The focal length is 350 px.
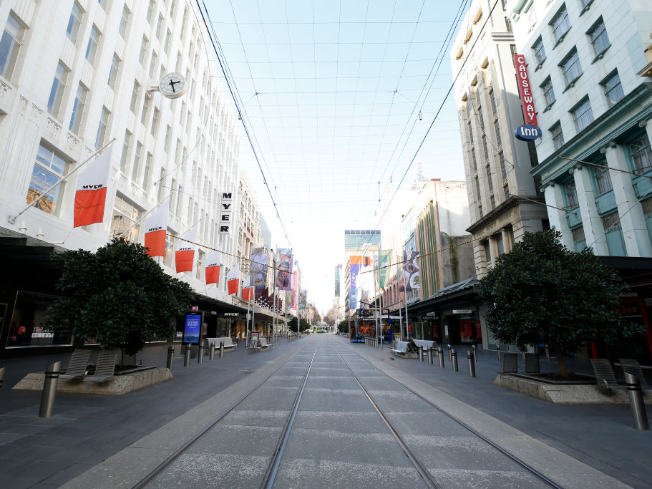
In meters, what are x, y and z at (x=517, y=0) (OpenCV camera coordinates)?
(15.67, -20.05, 28.95)

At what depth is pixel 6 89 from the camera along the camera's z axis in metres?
13.7

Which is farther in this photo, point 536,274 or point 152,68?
point 152,68

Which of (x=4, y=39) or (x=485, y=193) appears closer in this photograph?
(x=4, y=39)

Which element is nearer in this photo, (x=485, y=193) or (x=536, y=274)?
(x=536, y=274)

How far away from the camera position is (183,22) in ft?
104

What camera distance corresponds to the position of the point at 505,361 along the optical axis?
13.3 meters

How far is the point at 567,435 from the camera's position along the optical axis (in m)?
6.53

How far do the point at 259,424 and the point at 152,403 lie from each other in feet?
11.7

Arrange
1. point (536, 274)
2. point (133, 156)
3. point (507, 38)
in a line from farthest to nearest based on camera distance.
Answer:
point (507, 38)
point (133, 156)
point (536, 274)

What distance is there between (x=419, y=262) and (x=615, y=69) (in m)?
38.0

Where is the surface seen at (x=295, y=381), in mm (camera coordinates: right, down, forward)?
(-1115, 5030, 12765)

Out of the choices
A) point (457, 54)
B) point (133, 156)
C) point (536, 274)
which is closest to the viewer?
point (536, 274)

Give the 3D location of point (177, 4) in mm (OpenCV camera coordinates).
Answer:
(-12951, -20795, 30132)

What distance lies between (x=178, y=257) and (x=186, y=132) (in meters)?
14.7

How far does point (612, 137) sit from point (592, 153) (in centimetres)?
176

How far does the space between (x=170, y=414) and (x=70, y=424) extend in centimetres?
182

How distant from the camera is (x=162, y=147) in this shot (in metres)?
27.2

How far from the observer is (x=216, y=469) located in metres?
4.62

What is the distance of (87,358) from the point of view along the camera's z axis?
10319 millimetres

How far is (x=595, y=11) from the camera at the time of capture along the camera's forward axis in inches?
818

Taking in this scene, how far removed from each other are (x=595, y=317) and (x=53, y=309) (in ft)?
50.0

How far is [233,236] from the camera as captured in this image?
48.6 metres
